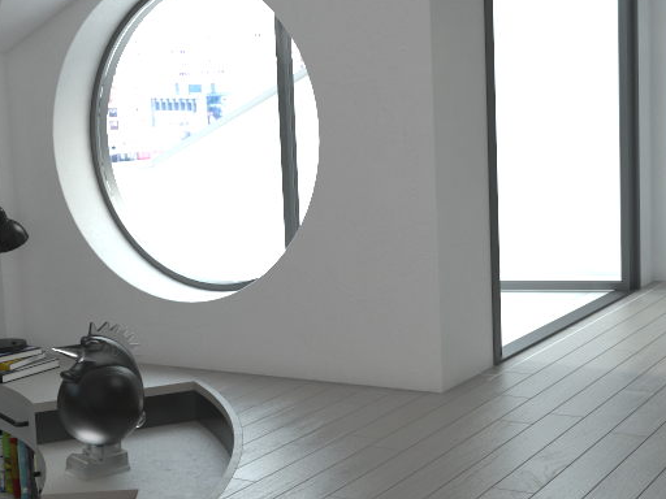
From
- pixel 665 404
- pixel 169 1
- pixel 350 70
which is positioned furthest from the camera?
pixel 169 1

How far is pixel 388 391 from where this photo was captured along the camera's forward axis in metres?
4.59

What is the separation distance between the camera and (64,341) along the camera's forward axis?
5.53m

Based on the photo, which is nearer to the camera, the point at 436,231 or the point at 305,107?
the point at 436,231

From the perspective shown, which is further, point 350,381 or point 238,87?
point 238,87

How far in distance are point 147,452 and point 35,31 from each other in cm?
216

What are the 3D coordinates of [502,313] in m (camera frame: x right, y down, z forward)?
(0.90, 0.34, 6.22)

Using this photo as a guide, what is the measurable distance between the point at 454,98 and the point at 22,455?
2383mm

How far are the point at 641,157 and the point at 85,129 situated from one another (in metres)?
3.26

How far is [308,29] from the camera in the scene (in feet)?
15.2

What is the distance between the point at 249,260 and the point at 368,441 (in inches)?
837

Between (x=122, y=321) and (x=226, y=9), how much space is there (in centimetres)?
3089

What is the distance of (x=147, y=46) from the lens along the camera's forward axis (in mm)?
34817

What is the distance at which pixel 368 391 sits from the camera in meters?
4.60

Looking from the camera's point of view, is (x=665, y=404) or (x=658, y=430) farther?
(x=665, y=404)

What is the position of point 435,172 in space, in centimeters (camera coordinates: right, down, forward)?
(39, -30, 445)

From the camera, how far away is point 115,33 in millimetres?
5469

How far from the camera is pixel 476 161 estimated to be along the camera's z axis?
4.79 metres

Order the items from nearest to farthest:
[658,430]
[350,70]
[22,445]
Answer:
1. [658,430]
2. [350,70]
3. [22,445]

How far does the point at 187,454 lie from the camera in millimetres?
4422

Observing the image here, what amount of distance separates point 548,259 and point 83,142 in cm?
2373

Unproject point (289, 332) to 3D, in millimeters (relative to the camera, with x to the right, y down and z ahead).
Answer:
(-185, 349, 4867)

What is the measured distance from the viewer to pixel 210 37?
35142mm
